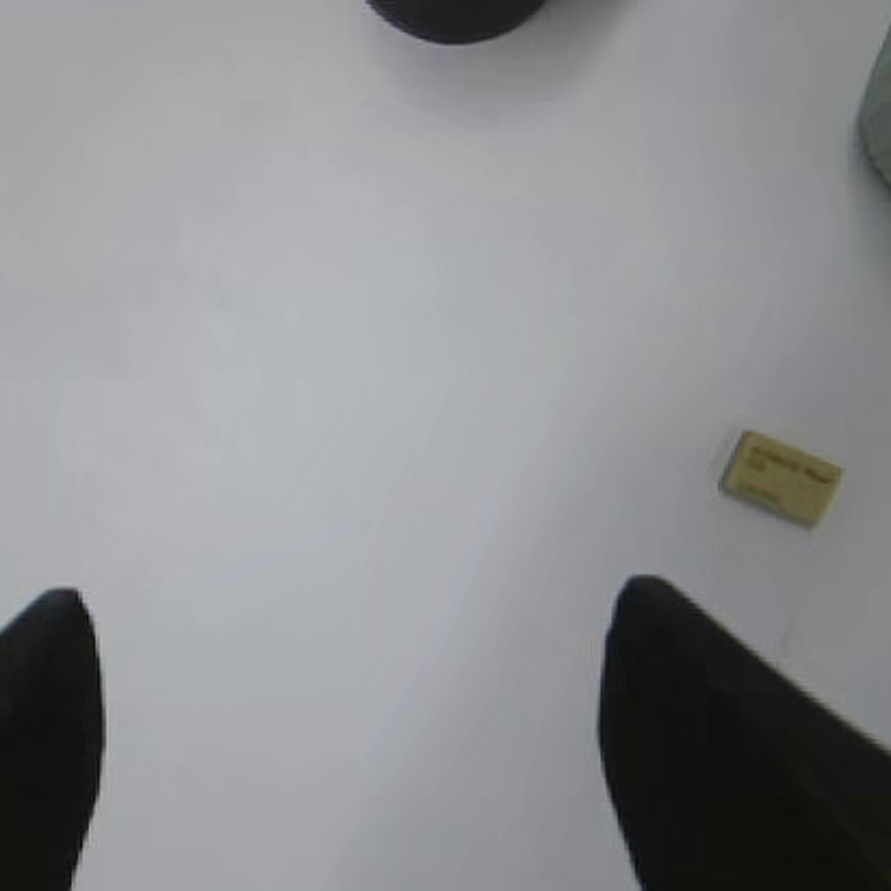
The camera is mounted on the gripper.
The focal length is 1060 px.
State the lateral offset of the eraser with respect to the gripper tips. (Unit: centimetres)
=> right 14.2
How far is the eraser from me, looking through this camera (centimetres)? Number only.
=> 34.7
